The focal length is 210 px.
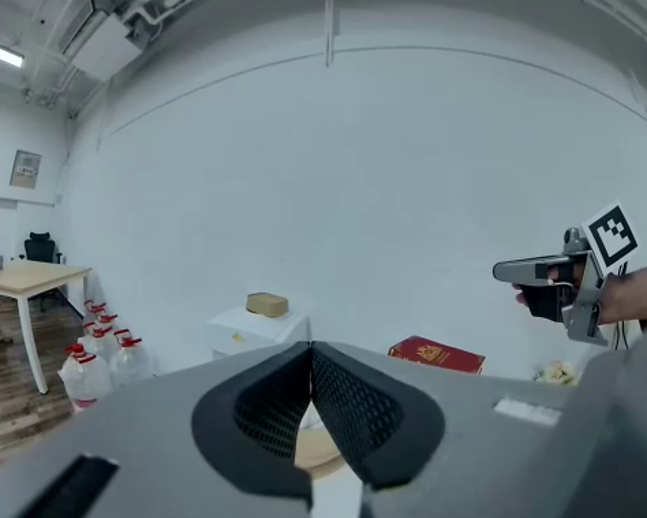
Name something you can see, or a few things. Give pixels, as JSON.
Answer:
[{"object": "disc", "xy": [317, 446]}]

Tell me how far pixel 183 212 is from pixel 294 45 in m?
1.218

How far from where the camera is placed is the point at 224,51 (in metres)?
0.962

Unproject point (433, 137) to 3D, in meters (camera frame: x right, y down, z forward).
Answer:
(0.479, -0.509, 0.740)

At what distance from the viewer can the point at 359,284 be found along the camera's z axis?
33.52 inches

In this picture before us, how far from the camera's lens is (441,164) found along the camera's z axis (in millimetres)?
743

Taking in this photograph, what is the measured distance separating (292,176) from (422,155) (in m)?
0.578

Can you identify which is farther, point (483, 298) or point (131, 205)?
point (131, 205)

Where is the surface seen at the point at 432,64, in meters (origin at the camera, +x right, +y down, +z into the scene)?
(0.555, -0.936, 0.699)

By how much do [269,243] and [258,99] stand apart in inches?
32.29

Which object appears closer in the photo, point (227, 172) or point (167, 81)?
point (227, 172)

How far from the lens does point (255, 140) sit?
925 mm

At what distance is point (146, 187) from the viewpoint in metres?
1.150

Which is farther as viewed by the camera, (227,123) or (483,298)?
(227,123)

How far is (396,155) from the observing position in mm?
782

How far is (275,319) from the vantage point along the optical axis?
74.8cm

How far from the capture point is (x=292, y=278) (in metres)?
0.917

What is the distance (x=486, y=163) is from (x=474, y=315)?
0.635m
